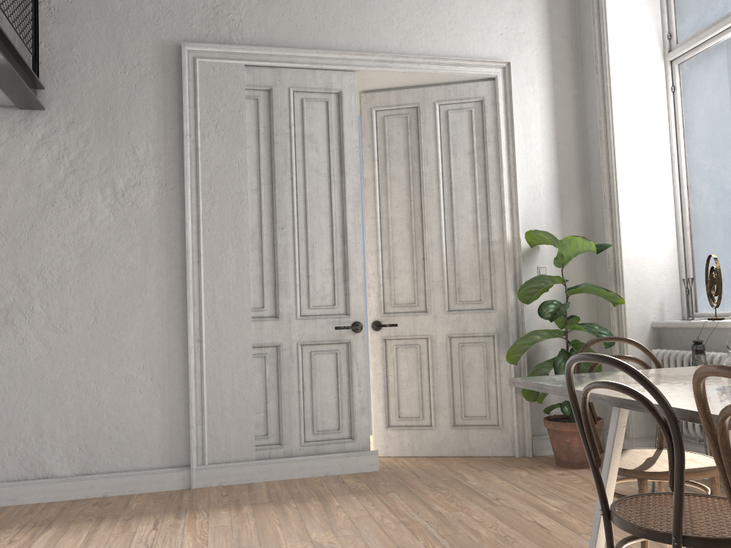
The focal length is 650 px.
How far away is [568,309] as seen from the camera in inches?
192

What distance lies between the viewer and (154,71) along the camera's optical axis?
433cm

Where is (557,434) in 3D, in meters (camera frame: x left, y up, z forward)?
(-1.28, -1.06, 4.29)

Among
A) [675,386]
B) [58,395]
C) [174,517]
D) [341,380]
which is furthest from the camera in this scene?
[341,380]

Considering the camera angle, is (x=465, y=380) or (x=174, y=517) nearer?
(x=174, y=517)

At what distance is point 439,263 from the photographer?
4.89 metres

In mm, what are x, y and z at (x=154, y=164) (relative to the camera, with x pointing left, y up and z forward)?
(1392, 717, 4282)

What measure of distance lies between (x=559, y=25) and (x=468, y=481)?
3489 mm

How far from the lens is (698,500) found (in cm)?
197

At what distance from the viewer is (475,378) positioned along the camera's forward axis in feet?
15.8

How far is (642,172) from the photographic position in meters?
4.69

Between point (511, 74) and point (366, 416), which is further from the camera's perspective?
point (511, 74)

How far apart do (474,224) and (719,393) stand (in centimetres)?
309

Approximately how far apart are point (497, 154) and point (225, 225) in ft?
6.78

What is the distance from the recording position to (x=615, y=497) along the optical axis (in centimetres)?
244

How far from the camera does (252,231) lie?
4.43 m

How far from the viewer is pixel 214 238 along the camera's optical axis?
4.33 metres

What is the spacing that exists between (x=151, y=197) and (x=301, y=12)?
1.68m

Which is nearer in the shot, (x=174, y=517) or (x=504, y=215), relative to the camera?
(x=174, y=517)

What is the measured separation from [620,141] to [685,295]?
3.87 feet

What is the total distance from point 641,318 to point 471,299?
1.20 meters

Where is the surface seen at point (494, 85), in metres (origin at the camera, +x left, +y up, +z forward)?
(-0.97, 1.42, 4.90)

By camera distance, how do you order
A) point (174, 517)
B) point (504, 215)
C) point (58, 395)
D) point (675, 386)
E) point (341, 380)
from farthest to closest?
point (504, 215), point (341, 380), point (58, 395), point (174, 517), point (675, 386)
